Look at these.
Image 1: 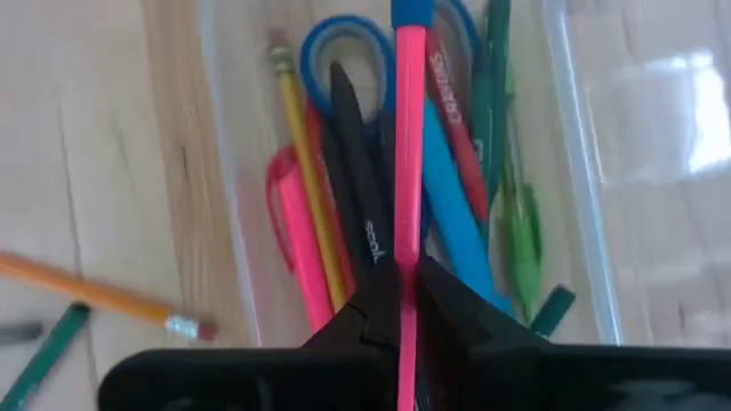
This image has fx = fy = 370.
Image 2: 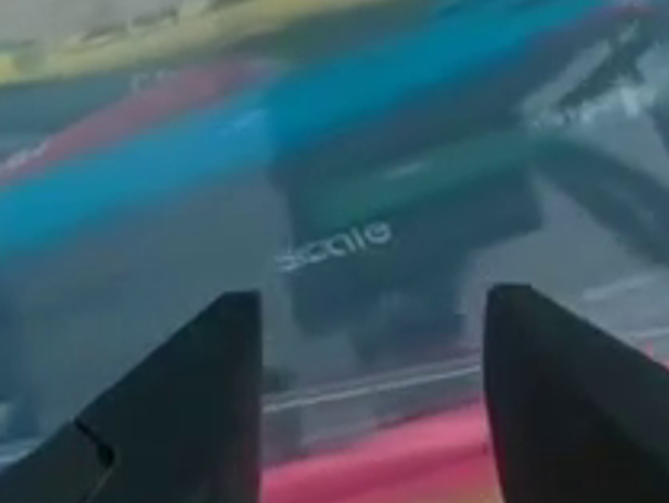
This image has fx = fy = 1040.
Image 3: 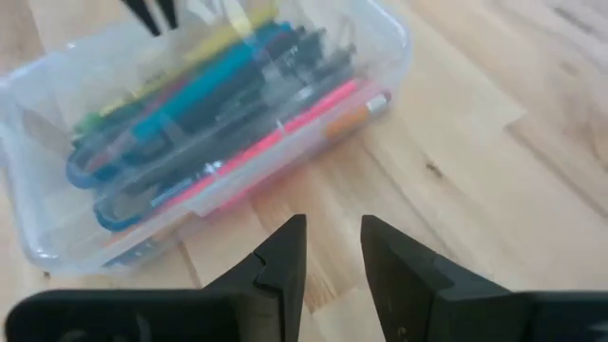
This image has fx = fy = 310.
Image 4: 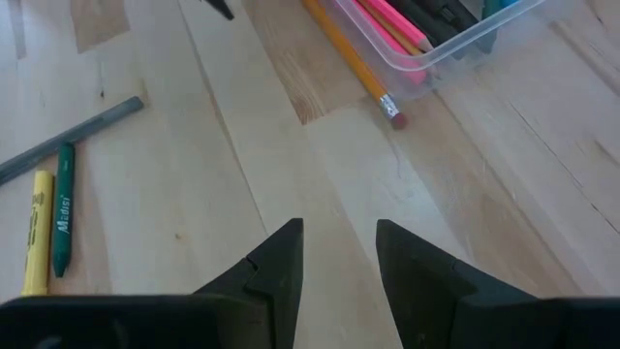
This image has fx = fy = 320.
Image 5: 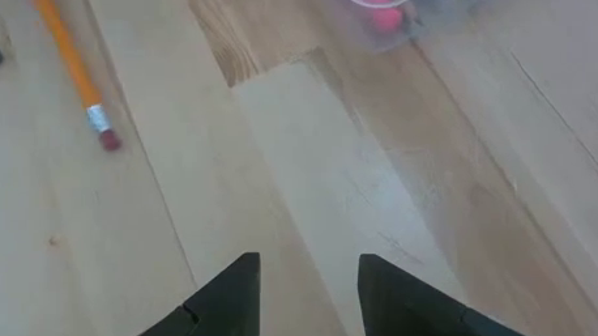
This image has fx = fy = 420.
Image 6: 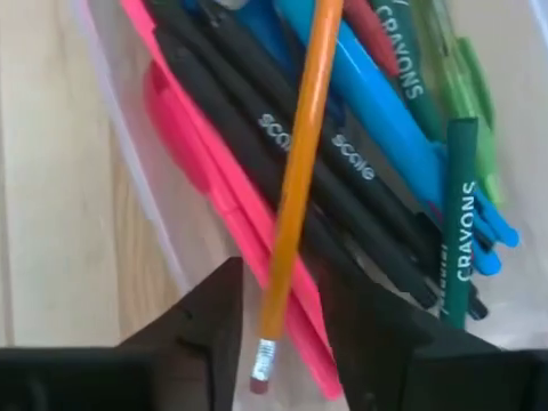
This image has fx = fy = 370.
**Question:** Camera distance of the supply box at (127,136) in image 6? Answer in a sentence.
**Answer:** The z-distance from the camera to the supply box at (127,136) in image 6 is 14.1 centimeters.

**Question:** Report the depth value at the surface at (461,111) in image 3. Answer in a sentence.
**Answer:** The surface at (461,111) in image 3 has a depth from the camera of 19.5 centimeters.

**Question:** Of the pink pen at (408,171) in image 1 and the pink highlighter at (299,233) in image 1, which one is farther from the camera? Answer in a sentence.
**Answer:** Between the pink highlighter at (299,233) in image 1 and the pink pen at (408,171) in image 1, the more distant from the lens is the pink highlighter.

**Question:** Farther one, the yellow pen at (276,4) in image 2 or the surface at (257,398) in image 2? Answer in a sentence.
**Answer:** Measured from the camera, the farther of the yellow pen at (276,4) in image 2 and the surface at (257,398) in image 2 is the yellow pen at (276,4) in image 2.

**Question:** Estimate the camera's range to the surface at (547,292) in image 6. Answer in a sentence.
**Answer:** The surface at (547,292) in image 6 lies at roughly 14.3 centimeters from the camera.

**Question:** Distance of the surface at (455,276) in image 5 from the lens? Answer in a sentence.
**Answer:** From the lens, the surface at (455,276) in image 5 is about 15.3 centimeters away.

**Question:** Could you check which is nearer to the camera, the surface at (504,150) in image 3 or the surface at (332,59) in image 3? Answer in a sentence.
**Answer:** Of the two, the surface at (504,150) in image 3 and the surface at (332,59) in image 3, the one nearest the camera is the surface at (504,150) in image 3.

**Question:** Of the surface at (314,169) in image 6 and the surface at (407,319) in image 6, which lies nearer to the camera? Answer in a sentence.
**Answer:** Looking at the surface at (314,169) in image 6 and the surface at (407,319) in image 6, the camera sits closer to the surface at (407,319) in image 6.

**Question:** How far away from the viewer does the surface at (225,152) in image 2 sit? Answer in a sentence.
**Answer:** As far as I can tell, the surface at (225,152) in image 2 is 17.7 centimeters from the camera.

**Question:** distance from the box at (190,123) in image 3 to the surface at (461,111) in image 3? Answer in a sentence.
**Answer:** The direct distance between the box at (190,123) in image 3 and the surface at (461,111) in image 3 works out to 17.0 centimeters.

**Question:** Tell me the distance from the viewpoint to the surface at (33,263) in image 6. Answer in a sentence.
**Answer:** The depth of the surface at (33,263) in image 6 is 14.0 centimeters.

